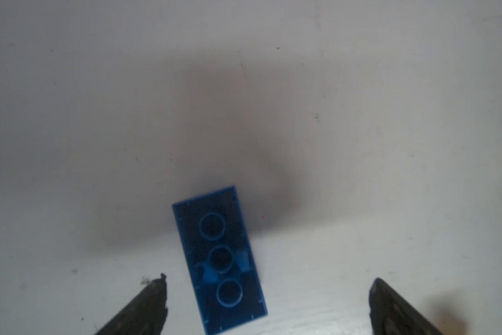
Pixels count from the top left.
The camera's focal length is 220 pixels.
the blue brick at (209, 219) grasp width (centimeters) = 3
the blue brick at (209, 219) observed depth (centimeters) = 11
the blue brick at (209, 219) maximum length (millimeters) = 64
